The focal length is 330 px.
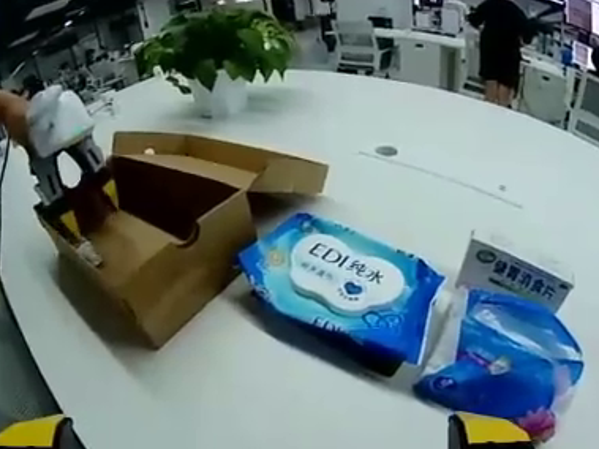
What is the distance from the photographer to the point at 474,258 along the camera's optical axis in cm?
28.9

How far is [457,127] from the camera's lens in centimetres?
68.2

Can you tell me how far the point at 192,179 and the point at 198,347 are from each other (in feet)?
0.62

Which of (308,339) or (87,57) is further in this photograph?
(87,57)

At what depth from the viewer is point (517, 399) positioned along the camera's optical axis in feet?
0.60

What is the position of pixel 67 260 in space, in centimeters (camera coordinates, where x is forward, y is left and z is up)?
(40.1, 33.9, -4.1)

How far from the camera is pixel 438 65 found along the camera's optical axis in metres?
2.63

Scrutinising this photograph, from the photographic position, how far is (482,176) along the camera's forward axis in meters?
0.50

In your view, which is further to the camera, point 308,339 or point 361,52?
point 361,52

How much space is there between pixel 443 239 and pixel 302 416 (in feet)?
0.87

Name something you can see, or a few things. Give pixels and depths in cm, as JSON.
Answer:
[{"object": "blue wipes pack", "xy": [340, 282], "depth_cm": 28.4}, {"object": "white table", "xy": [384, 424], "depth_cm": 21.2}]

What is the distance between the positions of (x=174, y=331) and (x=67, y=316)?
157 millimetres

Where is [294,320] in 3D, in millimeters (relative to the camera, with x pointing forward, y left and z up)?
(266, 3, -78)

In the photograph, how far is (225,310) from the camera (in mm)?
313

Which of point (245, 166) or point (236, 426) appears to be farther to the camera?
point (245, 166)

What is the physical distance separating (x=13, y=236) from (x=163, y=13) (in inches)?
262.02

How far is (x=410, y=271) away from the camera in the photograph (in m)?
0.29

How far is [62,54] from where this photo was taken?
14.907 ft
